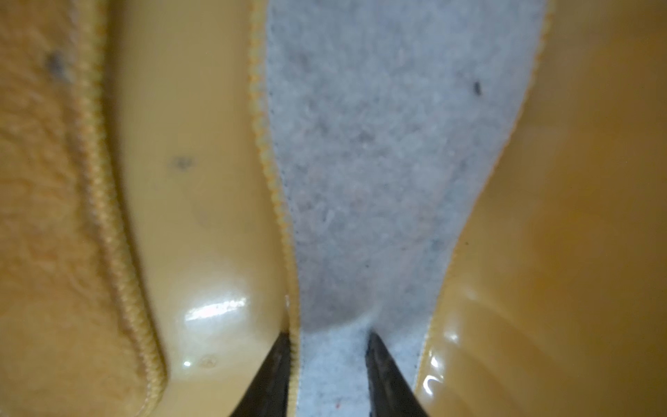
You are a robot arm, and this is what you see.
Give the depth of the spot at 152,360 relative to the camera.
[A] 14.6 cm [B] 8.5 cm
Answer:
[B] 8.5 cm
Give the depth of the spot at 368,309 relative to the camera.
[A] 8.6 cm [B] 12.2 cm
Answer:
[A] 8.6 cm
Give the depth of the spot at 93,395 relative to the camera.
[A] 68.8 cm [B] 8.4 cm [C] 34.1 cm [D] 16.9 cm
Answer:
[B] 8.4 cm
Give the depth of the spot at 204,227 relative to the camera.
[A] 1.8 cm [B] 7.6 cm [C] 3.7 cm [D] 0.9 cm
Answer:
[B] 7.6 cm
Give the depth of the spot at 281,177 relative to the camera.
[A] 12.2 cm [B] 6.7 cm
Answer:
[B] 6.7 cm
Give the depth of the spot at 229,235 relative to the camera.
[A] 4.2 cm [B] 7.7 cm
Answer:
[B] 7.7 cm
What's the z-distance of the spot at 112,269 from the camera?
[A] 14.4 cm [B] 7.0 cm
Answer:
[B] 7.0 cm
